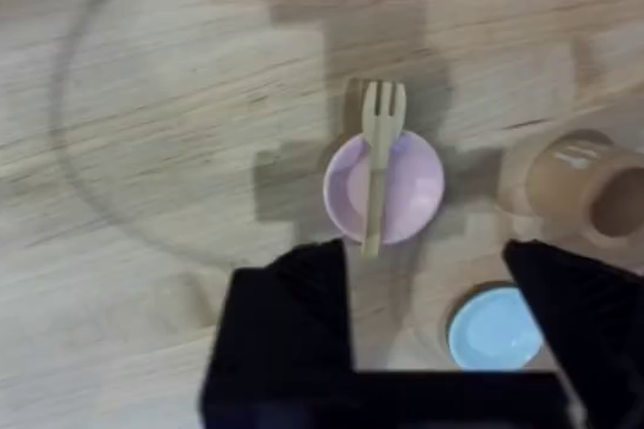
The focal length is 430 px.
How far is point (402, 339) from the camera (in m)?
0.34
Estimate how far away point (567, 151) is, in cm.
27.8
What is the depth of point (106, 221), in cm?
28.0
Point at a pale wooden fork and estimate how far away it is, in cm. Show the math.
Position in the image: (384, 107)
Edge pixels: (383, 224), (384, 81)
Apparent size = √((384 - 383)² + (224 - 81)²) = 143 px
Real size ≈ 9.4 cm
Depth = focal length · real size / apparent size = 430 · 9.4 / 143 = 28.3 cm
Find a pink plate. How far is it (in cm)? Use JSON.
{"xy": [416, 172], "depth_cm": 28.4}
